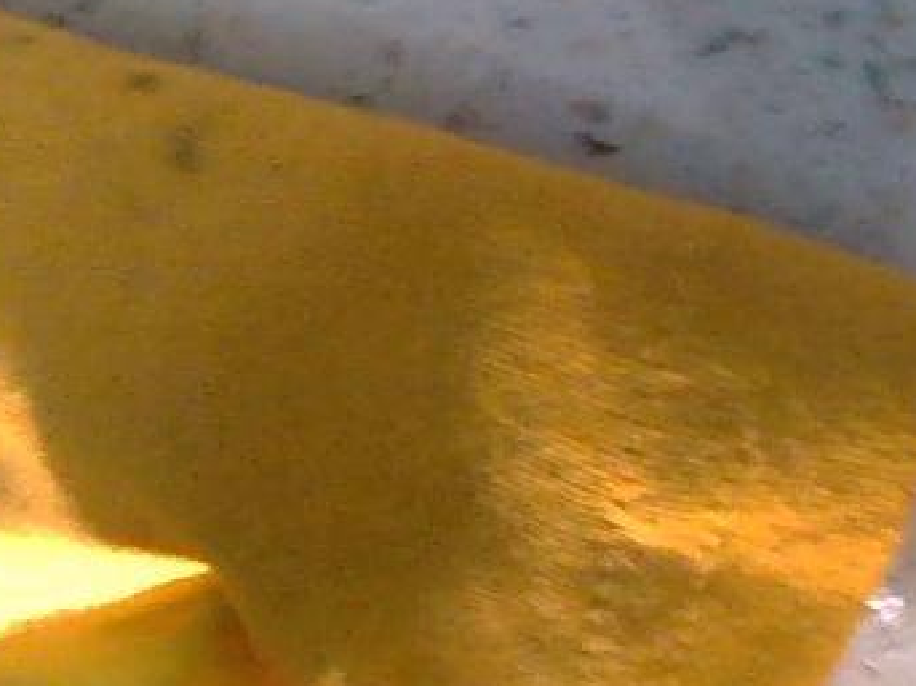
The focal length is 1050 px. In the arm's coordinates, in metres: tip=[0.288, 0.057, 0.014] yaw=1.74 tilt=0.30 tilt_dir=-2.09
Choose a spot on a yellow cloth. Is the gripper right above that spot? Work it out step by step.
Yellow cloth: at (551, 439)
Where the gripper would land: (623, 623)
Gap right in the image ≈ -0.005 m
Gap up in the image ≈ 0.021 m
Image right, in the arm's axes = (cos(yaw), sin(yaw)) = (cos(1.74), sin(1.74)) = (-0.168, 0.986)
Image up, in the arm's axes = (-sin(yaw), cos(yaw)) = (-0.986, -0.168)
Move = gap right × image right + gap up × image up = -0.005 × (-0.168, 0.986) + 0.021 × (-0.986, -0.168) = (-0.020, -0.008) m
Target = tip + move = (0.288, 0.057) + (-0.020, -0.008) = (0.268, 0.049) m
Distance to move = √((-0.020)² + (-0.008)²) = 0.022 m
Lined up (within 0.02 m)? 0.022 ≥ 0.02, so no
